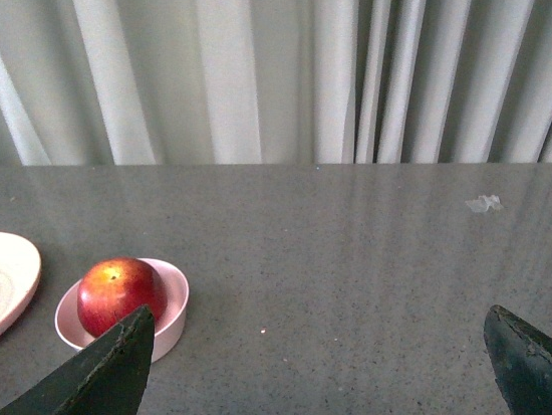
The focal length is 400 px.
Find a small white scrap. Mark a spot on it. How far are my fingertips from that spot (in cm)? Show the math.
Where the fingertips would meet: at (317, 316), depth ≈ 10.0 cm
Small white scrap: at (483, 204), depth ≈ 61.1 cm
Forward = object depth - fingertip depth = 61.1 - 10.0 = 51.1 cm
Right of the fingertips ≈ 29.4 cm
Down from the fingertips ≈ -5.7 cm
Distance = sqrt(forward^2 + right^2 + down^2) = sqrt(51.1^2 + 29.4^2 + (-5.7)^2) = 59.2 cm
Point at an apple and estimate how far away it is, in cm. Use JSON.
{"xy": [117, 292], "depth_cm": 34.4}
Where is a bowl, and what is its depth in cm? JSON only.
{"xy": [175, 305], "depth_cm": 39.9}
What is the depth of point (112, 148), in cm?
72.1
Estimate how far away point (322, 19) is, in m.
0.60
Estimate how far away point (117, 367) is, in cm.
8.0
